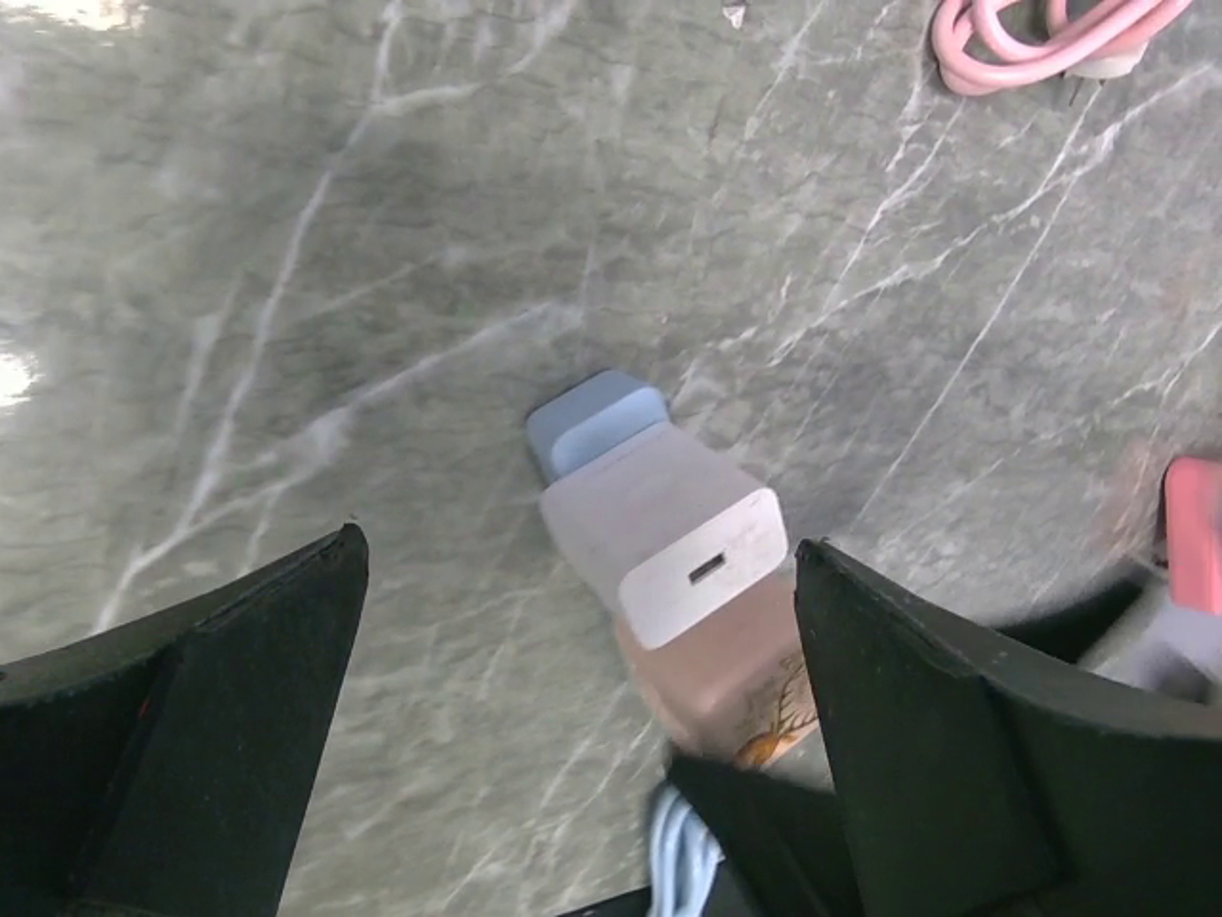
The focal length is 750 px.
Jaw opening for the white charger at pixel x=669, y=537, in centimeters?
5.6 cm.

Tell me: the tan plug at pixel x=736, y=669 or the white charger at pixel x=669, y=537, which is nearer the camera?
The white charger.

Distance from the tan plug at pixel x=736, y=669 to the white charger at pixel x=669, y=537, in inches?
2.4 in.

